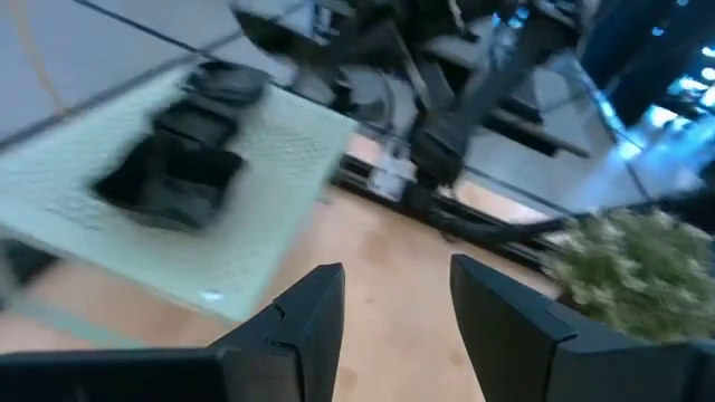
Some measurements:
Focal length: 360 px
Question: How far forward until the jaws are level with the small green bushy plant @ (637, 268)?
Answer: Along the tool axis, the small green bushy plant @ (637, 268) sits beyond the tool tip by 24.4 cm.

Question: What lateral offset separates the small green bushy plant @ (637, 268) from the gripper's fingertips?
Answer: Taken left-right from the claw, the small green bushy plant @ (637, 268) is located 28.8 cm to the right.

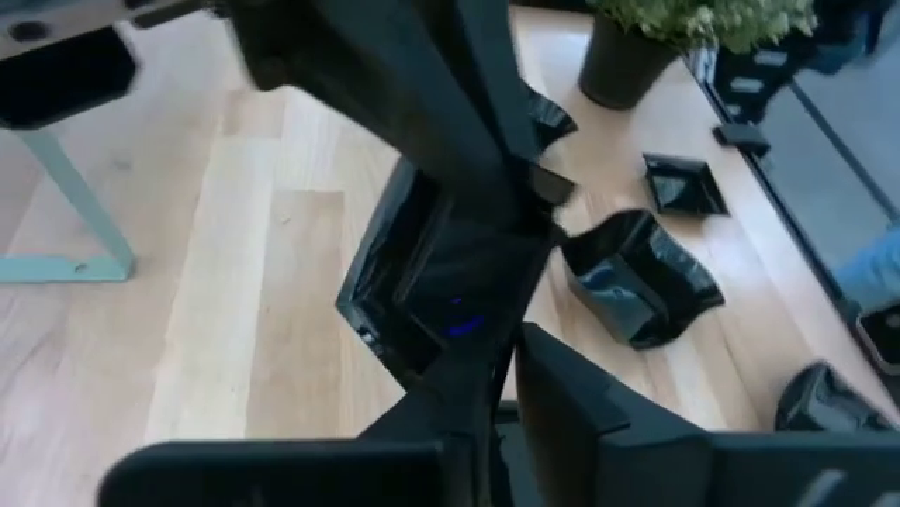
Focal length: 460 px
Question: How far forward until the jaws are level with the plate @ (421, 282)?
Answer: Along the tool axis, the plate @ (421, 282) sits beyond the tool tip by 0.9 cm.

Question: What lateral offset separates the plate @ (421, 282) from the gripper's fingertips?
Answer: Taken left-right from the claw, the plate @ (421, 282) is located 1.8 cm to the left.

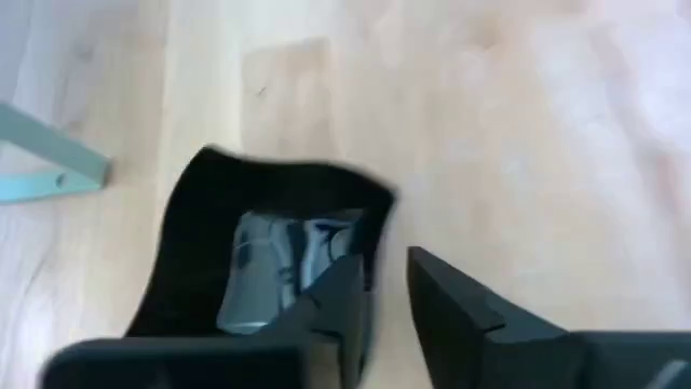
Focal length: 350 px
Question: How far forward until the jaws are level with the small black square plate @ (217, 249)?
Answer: Along the tool axis, the small black square plate @ (217, 249) sits beyond the tool tip by 4.6 cm.

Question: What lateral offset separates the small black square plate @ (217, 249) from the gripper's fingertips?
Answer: Taken left-right from the claw, the small black square plate @ (217, 249) is located 7.0 cm to the left.

